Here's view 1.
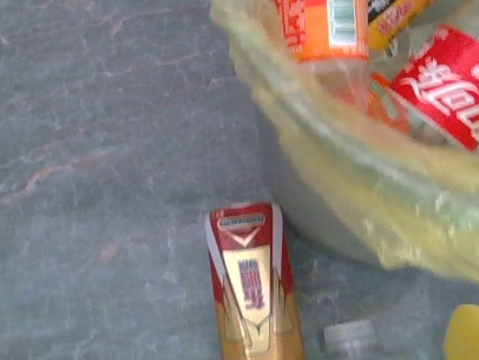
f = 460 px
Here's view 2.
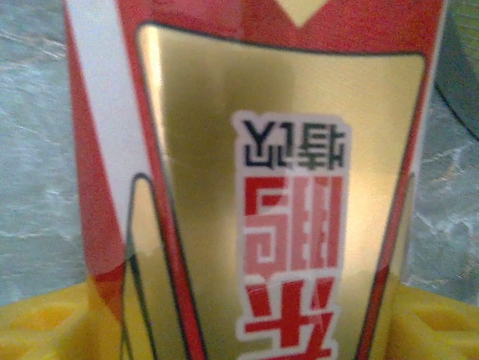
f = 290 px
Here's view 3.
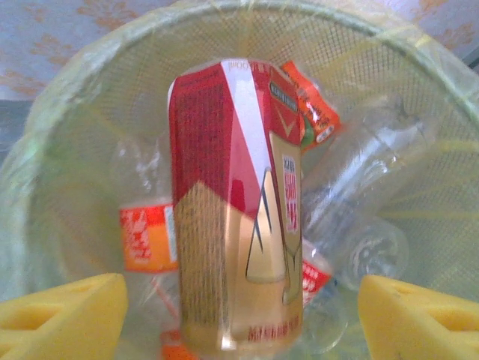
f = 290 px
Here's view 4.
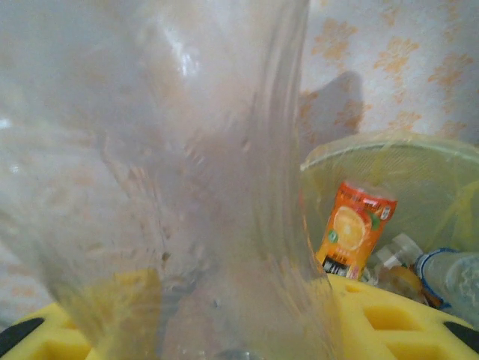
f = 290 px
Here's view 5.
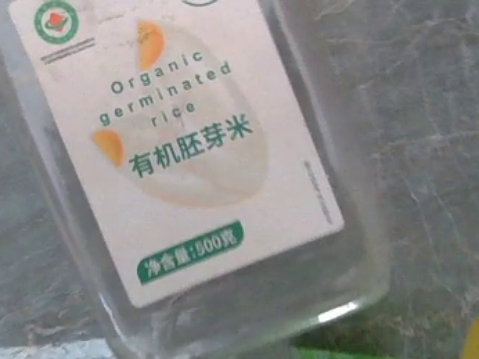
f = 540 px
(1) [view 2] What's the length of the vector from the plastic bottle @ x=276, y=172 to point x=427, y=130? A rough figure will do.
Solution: 10 centimeters.
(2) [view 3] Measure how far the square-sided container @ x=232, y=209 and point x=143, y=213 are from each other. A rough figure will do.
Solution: 7 centimeters.
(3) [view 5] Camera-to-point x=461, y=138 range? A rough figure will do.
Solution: 20 centimeters.
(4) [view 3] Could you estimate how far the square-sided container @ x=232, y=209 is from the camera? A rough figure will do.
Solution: 13 centimeters.
